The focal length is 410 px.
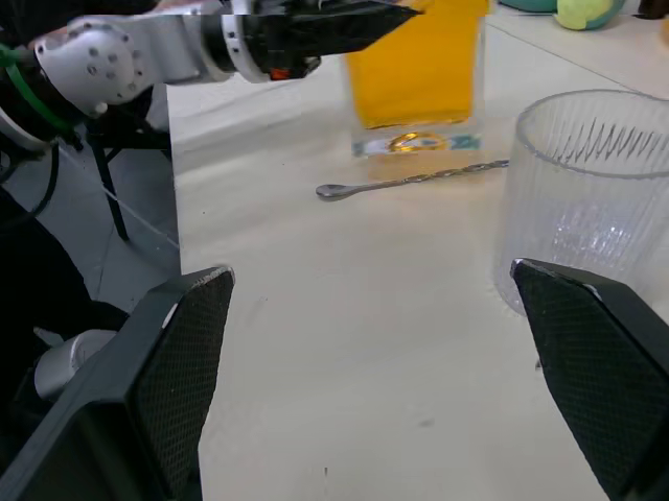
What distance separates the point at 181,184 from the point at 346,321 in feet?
0.659

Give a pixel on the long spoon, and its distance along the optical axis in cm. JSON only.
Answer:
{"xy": [412, 181], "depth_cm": 30.1}

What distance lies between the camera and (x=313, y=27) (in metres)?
0.249

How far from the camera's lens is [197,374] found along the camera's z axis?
7.7cm

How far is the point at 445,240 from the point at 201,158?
231 mm

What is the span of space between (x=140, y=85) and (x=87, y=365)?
0.281 m

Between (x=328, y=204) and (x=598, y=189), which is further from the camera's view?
(x=328, y=204)

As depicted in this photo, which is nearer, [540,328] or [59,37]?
[540,328]

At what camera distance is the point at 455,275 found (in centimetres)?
23.6

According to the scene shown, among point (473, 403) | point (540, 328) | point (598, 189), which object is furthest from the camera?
point (473, 403)

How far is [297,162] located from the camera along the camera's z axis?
339 millimetres

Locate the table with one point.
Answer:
[345,354]

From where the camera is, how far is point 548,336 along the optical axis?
0.087 meters

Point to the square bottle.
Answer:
(418, 78)

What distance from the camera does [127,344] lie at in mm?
63

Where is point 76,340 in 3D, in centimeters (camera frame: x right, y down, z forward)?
(-24.7, 9.2, 38.3)

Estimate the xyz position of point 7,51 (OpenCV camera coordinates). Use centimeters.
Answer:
(-21.8, -12.9, 26.7)

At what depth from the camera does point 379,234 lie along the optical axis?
26.8 centimetres

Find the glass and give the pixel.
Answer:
[585,198]

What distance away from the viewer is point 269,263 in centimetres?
26.2

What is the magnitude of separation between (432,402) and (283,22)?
233 mm
